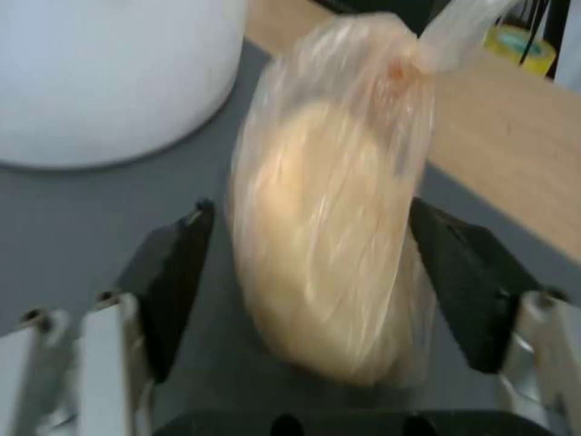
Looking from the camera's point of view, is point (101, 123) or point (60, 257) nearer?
point (60, 257)

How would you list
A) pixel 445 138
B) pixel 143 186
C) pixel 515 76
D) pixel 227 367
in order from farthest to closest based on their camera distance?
pixel 515 76
pixel 445 138
pixel 143 186
pixel 227 367

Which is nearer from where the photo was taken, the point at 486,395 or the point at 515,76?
the point at 486,395

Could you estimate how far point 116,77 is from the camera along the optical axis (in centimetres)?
12.5

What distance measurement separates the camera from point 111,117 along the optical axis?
0.135m

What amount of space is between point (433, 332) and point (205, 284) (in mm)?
96

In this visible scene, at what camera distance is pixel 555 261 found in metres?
0.148

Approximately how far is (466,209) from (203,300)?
0.139 meters

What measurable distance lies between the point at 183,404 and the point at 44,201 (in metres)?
0.088

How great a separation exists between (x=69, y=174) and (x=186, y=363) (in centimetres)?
8.7

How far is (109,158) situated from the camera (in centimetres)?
13.7

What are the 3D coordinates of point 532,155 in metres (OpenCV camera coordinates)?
(0.167, -0.032, 0.198)

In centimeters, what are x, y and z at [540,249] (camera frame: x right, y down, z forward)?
(13.0, 1.2, 15.1)

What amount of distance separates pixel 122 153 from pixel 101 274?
0.051 metres

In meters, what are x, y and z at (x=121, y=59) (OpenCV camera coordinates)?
(-0.070, -0.050, 0.121)

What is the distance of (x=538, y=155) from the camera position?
199 mm

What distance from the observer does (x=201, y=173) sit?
0.466 feet

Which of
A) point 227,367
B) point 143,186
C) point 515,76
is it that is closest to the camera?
point 227,367

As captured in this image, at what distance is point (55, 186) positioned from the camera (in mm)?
125

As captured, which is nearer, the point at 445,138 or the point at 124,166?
the point at 124,166

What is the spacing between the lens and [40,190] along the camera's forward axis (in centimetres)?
12.3

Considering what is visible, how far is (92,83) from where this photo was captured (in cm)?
12.2

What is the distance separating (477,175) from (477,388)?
106mm
